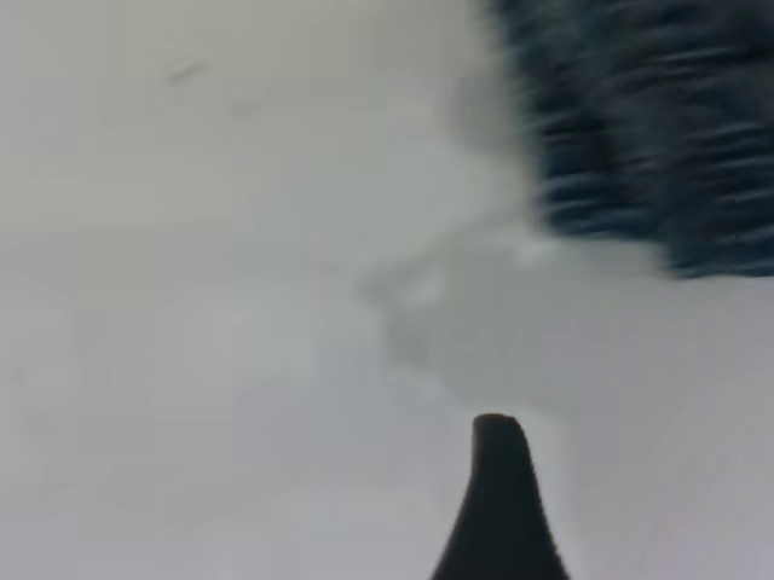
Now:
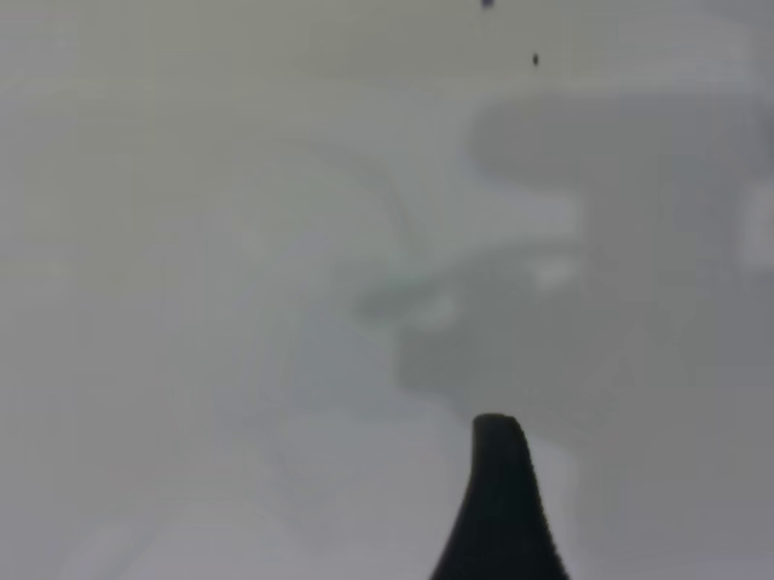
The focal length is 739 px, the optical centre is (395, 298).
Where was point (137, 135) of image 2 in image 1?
out of view
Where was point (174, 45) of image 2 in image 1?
out of view
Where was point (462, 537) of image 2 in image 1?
on the gripper
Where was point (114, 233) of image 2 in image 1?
out of view
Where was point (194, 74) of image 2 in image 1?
out of view
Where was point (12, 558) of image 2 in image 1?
out of view
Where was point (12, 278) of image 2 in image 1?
out of view
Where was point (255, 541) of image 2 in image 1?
out of view
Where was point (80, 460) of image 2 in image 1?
out of view
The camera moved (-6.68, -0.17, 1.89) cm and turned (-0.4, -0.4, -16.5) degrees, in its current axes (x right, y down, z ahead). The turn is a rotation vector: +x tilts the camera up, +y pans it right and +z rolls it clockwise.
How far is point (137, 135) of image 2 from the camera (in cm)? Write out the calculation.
Match in image 1: out of view, so can't triangulate
Depth ≈ 25.0 cm
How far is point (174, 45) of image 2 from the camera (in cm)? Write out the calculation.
Match in image 1: out of view, so can't triangulate
Depth ≈ 25.3 cm
